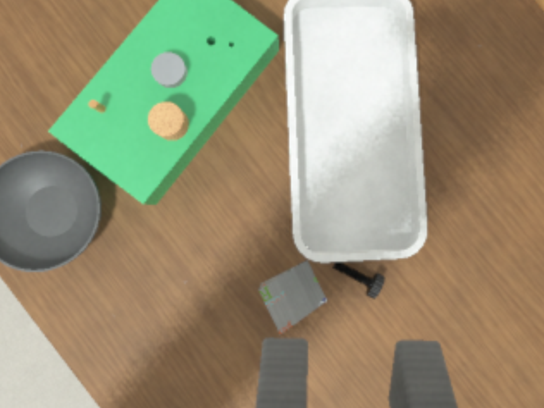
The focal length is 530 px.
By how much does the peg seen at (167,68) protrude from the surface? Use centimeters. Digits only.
1.2

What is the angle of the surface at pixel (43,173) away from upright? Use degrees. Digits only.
62

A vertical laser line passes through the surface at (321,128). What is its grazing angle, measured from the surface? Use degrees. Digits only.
90

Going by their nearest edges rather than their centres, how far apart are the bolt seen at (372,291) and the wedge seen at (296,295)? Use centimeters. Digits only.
2.1

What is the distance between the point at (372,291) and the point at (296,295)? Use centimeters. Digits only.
7.1

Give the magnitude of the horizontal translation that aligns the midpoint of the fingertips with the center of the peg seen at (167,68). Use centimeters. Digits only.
20.3

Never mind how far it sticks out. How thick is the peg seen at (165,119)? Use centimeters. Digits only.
3.0

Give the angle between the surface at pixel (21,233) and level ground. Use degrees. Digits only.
24

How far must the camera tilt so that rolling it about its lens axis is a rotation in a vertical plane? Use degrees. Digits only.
88

